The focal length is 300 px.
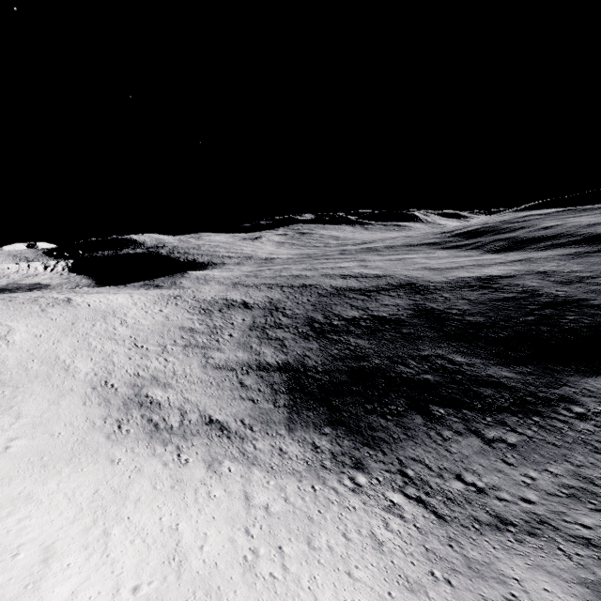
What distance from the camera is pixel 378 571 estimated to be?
1873 centimetres

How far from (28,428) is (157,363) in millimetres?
17012

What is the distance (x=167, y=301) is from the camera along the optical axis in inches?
2886

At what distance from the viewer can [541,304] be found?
52000 millimetres

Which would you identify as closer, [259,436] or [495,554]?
[495,554]

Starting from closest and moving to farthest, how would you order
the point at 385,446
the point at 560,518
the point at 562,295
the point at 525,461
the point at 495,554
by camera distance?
the point at 495,554
the point at 560,518
the point at 525,461
the point at 385,446
the point at 562,295

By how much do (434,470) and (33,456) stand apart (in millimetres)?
35381

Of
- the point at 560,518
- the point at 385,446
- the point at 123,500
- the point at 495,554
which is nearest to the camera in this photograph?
the point at 495,554

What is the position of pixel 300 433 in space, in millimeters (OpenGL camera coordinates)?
(-55, -15449, -34938)

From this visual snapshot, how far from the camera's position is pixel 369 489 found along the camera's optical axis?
1031 inches

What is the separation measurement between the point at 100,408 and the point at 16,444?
8.03 metres

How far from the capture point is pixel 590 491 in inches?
859

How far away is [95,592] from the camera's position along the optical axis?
1570 centimetres

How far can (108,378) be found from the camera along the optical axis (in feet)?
131

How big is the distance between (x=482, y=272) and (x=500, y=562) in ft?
242

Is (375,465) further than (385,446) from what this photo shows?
No

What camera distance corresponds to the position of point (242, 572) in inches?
713

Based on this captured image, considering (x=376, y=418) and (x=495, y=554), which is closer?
(x=495, y=554)

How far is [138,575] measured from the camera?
1711 cm

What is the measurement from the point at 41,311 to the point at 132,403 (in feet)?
99.3

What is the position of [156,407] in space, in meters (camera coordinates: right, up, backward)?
(-17.60, -13.01, -36.69)

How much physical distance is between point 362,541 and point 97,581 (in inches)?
637

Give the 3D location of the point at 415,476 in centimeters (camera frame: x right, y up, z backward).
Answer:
(1023, -1566, -2673)
